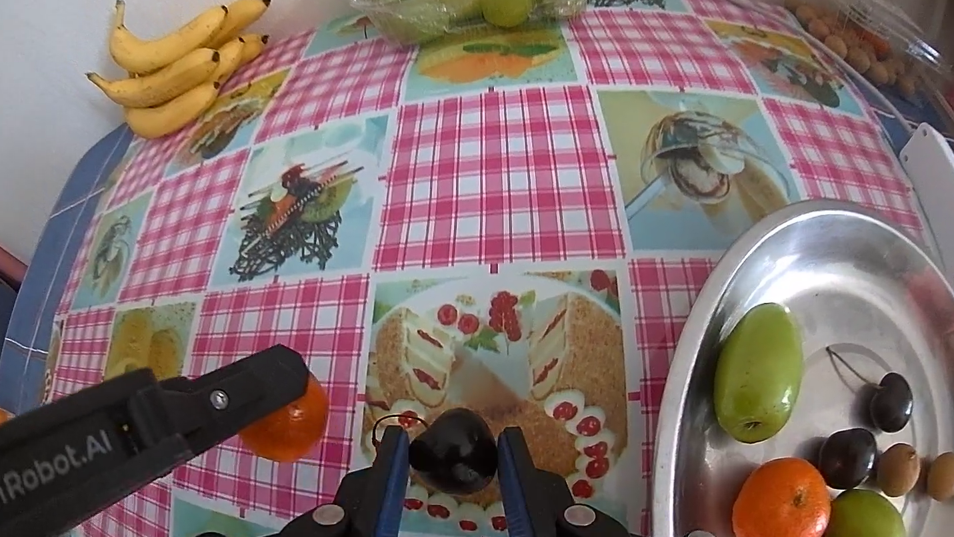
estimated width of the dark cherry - 1.1 inches
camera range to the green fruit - 4.5 inches
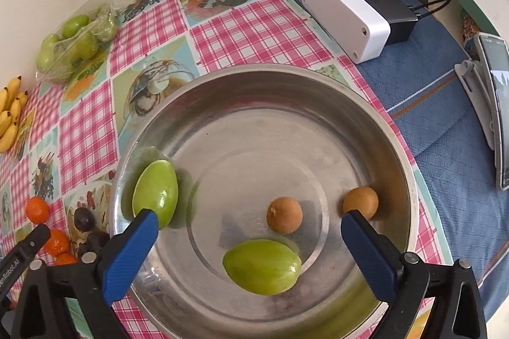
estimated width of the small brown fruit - 1.0 inches
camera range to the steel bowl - 6.1 inches
